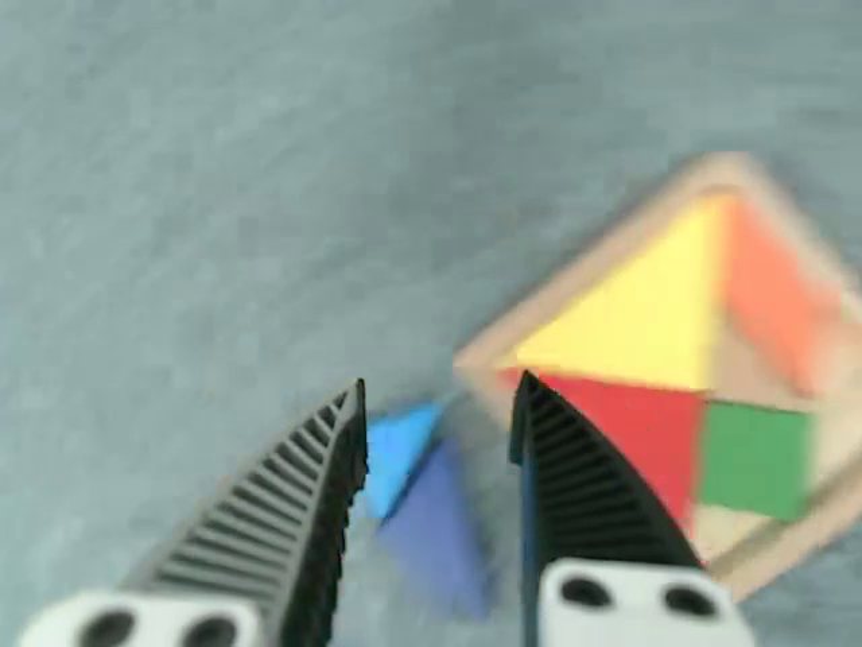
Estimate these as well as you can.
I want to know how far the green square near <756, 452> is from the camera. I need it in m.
0.199 metres.

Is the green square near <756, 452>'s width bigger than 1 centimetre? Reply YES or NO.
YES.

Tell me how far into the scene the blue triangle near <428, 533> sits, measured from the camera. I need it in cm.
20.6 centimetres.

